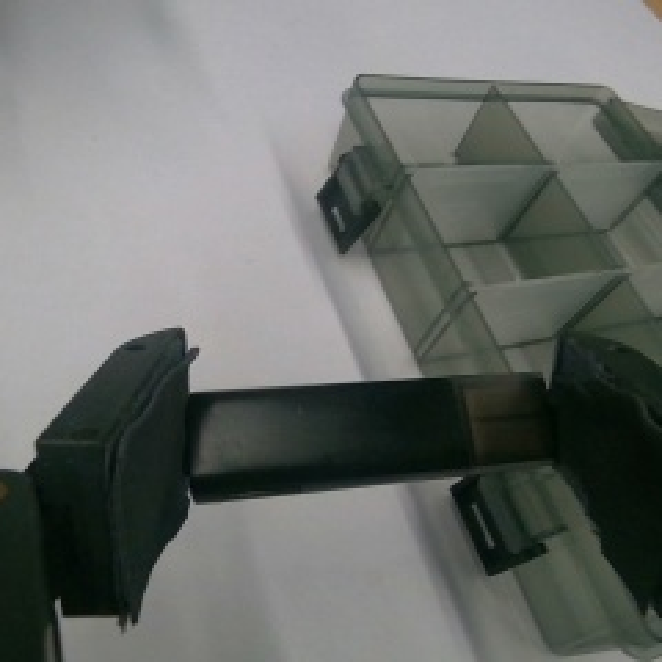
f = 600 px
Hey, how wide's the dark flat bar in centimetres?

1.4 cm wide.

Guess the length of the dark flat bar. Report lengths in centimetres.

It's about 5.1 cm long.

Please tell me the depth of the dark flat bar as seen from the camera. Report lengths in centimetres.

Its depth is about 8.3 cm.

